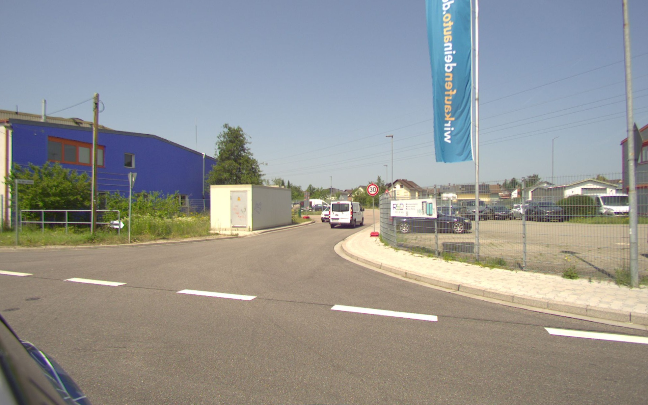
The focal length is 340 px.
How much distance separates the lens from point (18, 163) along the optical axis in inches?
796

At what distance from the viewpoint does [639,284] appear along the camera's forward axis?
5.96 m

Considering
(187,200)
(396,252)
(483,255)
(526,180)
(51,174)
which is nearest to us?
(526,180)

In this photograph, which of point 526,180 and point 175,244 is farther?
point 175,244

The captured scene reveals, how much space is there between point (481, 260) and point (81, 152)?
26612 mm

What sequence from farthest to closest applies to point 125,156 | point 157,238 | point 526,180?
point 125,156 > point 157,238 > point 526,180

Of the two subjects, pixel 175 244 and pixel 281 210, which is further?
pixel 281 210

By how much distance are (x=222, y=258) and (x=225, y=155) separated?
24721 millimetres

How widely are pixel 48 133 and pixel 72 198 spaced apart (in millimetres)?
5008

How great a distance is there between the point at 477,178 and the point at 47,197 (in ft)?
73.9

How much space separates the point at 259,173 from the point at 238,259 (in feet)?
82.1

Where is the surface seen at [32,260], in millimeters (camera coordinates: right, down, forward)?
(-9213, 1840, 10846)

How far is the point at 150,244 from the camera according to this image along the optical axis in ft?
51.5

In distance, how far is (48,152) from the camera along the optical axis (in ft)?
71.6

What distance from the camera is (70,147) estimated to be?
23.3 m

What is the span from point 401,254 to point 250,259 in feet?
16.2

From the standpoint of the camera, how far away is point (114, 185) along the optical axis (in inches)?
1040

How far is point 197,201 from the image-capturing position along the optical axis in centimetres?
3599

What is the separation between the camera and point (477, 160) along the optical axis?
8924 millimetres

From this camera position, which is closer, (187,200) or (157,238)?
(157,238)

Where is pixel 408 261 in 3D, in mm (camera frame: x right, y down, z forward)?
(2574, 1672, 9642)

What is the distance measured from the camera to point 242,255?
11.9 m

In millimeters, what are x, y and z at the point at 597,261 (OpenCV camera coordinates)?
(7347, 1549, 8893)
